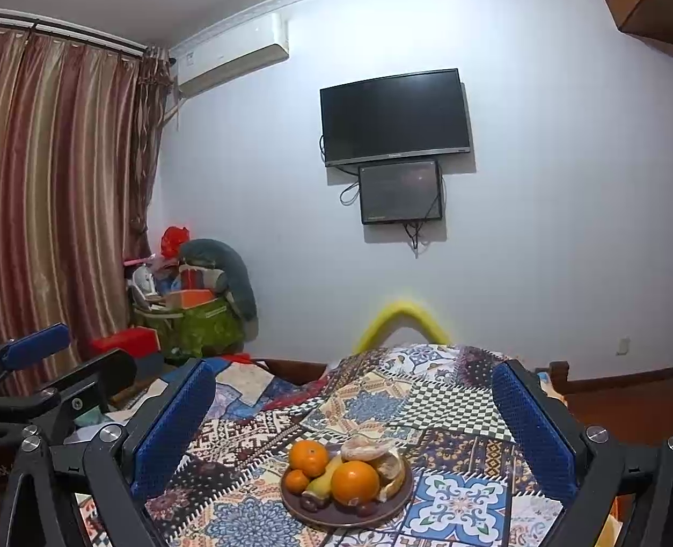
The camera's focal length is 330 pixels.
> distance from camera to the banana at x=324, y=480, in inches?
~15.6 in.
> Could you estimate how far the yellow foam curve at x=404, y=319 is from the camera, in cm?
~163.5 cm.
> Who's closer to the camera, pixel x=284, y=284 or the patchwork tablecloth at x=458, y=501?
The patchwork tablecloth at x=458, y=501.
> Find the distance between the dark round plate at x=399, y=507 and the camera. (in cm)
~34.5 cm.
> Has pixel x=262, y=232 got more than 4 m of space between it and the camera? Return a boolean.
False
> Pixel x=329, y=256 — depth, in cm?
~174.0 cm.
